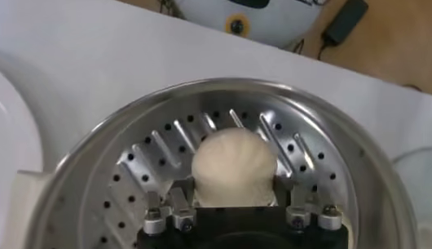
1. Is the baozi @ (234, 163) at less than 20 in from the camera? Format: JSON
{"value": true}
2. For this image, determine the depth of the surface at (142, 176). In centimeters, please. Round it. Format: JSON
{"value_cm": 26}
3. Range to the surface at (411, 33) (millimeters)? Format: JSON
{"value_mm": 1211}
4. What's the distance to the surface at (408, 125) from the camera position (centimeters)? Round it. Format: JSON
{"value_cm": 42}
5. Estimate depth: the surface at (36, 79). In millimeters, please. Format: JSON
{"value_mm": 395}
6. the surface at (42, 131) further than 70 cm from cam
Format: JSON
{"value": false}
